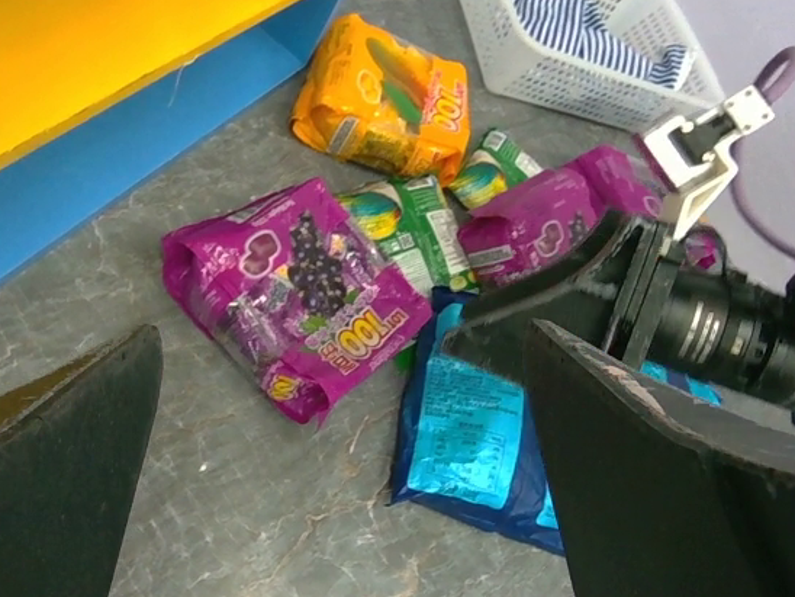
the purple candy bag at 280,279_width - 14.7 cm.
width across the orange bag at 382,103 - 16.3 cm.
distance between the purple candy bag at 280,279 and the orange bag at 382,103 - 22.1 cm.
